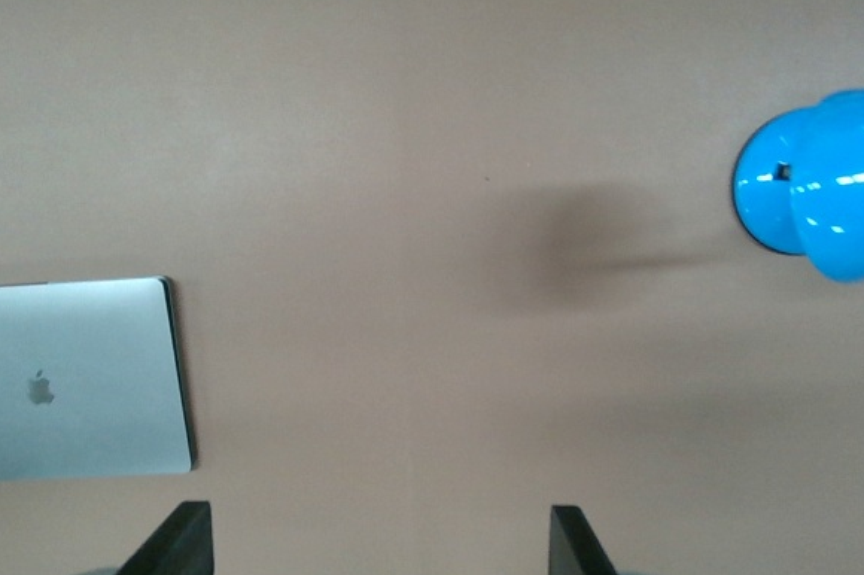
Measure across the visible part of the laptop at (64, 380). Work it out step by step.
Real span ≈ 21.3 cm
Edges: (60, 283), (69, 478)
Span in pixels = √((69 - 60)² + (478 - 283)²) = 195 px
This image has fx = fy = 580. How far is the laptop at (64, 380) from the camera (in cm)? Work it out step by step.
Distance from the camera = focal length × real span / span in pixels = 580 × 21.3 / 195 = 63.4 cm
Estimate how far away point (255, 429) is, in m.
0.613
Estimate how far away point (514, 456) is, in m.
0.612
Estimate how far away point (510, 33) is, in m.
0.545
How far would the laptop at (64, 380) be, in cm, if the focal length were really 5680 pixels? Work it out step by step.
Distance from the camera = focal length × real span / span in pixels = 5680 × 21.3 / 195 = 620.4 cm
